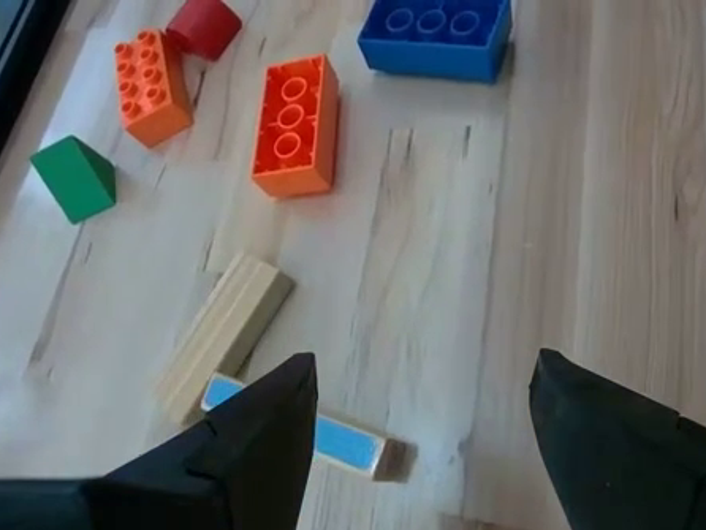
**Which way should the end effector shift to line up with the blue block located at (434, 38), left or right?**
That's right.

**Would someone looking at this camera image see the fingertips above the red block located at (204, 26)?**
No.

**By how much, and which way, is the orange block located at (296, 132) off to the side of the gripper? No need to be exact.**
I'd say 46 millimetres to the left.

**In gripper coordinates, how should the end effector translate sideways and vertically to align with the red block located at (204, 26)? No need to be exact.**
Move the gripper 107 millimetres to the left and 98 millimetres up.

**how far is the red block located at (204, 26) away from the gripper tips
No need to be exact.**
It's 271 millimetres.

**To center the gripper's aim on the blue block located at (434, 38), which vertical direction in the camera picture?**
Needs to go up.

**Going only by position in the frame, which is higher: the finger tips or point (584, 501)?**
The finger tips are higher in the frame.

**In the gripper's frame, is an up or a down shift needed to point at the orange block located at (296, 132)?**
Move up.

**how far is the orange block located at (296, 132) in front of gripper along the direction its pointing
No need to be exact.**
Roughly 149 millimetres.

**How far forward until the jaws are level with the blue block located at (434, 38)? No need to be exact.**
158 millimetres in the pointing direction.

